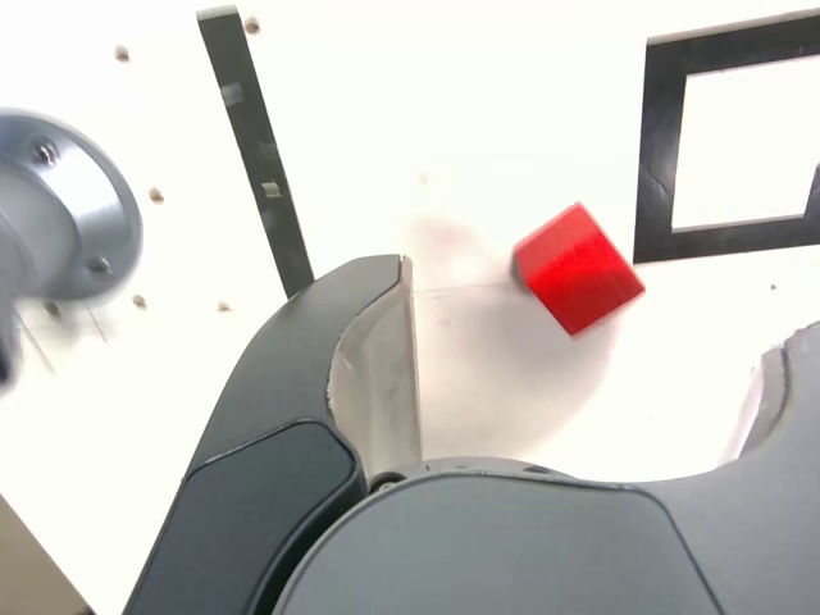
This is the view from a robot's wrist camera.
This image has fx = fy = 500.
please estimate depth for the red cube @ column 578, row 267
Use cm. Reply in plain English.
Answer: In camera coordinates, the red cube @ column 578, row 267 has a depth of 22.4 cm.
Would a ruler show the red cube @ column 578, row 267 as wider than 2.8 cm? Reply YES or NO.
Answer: YES.
